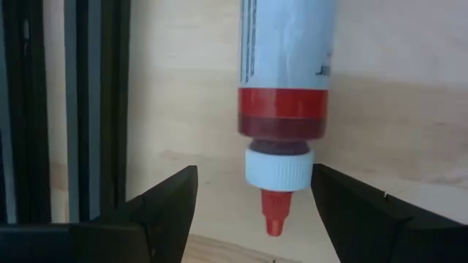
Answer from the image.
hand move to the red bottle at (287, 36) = right 7 mm, up 59 mm, back 10 mm
